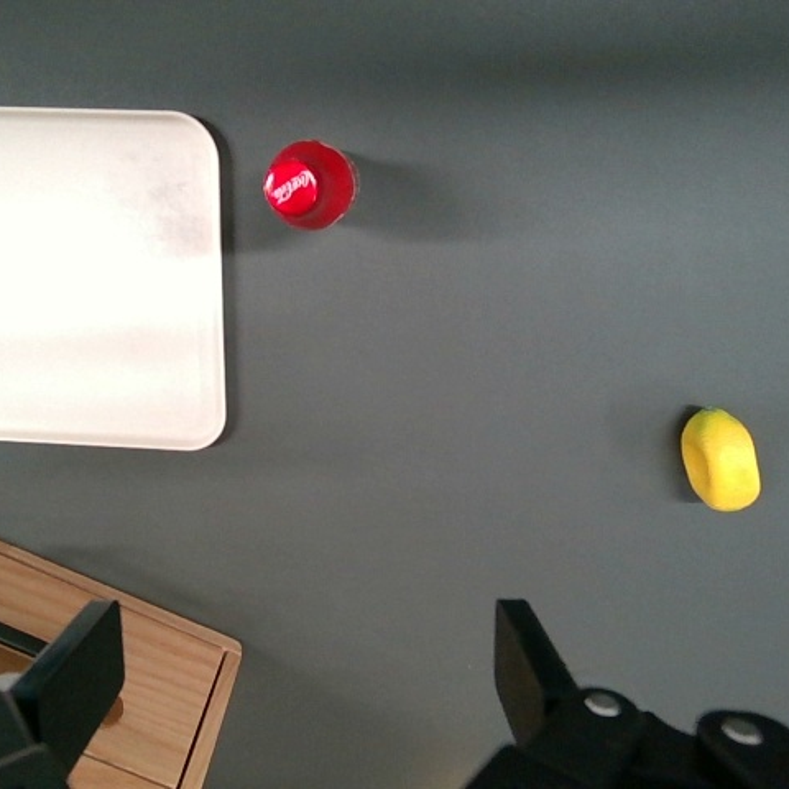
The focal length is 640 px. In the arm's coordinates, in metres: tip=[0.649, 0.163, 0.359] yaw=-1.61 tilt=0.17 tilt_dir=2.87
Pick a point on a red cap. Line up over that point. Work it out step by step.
Red cap: pixel (291, 188)
Spot straight below the gripper: (348, 328)
Error right in the picture ≈ -0.019 m
Error up in the picture ≈ 0.103 m
Picture right, in the arm's axes = (cos(yaw), sin(yaw)) = (cos(-1.61), sin(-1.61)) = (-0.039, -0.999)
Picture up, in the arm's axes = (-sin(yaw), cos(yaw)) = (0.999, -0.039)
Move = error right × picture right + error up × picture up = -0.019 × (-0.039, -0.999) + 0.103 × (0.999, -0.039) = (0.104, 0.015) m
Target = tip + move = (0.649, 0.163) + (0.104, 0.015) = (0.753, 0.178) m
Length of the move = √(0.104² + 0.015²) = 0.105 m
Lined up already (within 0.02 m)? 0.105 ≥ 0.02, so no
